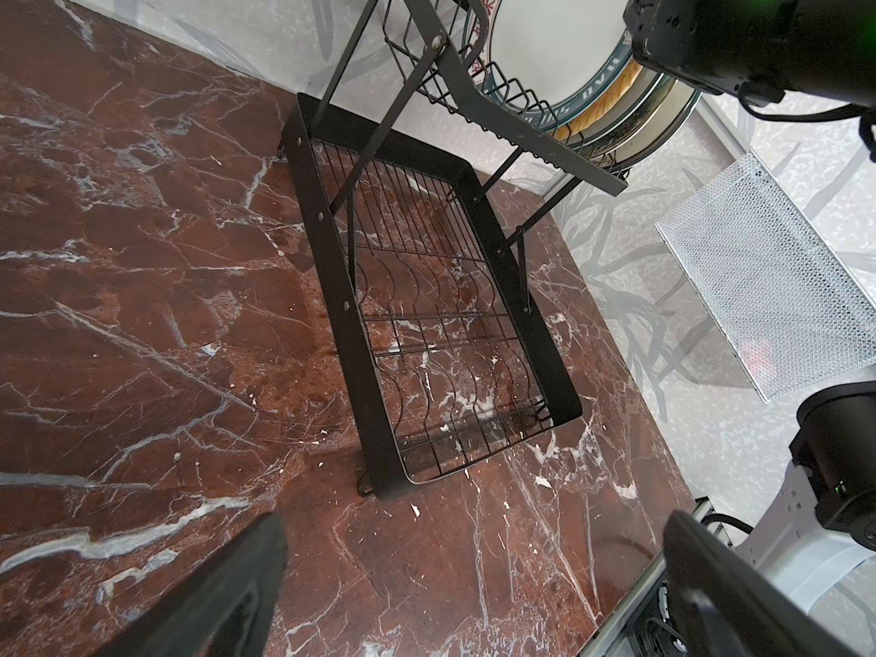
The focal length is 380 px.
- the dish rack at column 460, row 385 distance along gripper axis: 31.8 centimetres
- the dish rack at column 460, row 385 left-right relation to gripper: Left
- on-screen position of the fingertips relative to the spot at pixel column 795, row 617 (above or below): Above
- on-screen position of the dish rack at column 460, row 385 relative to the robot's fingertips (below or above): Above
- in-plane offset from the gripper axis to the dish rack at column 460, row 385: Left: 1.7 centimetres, then down: 19.3 centimetres
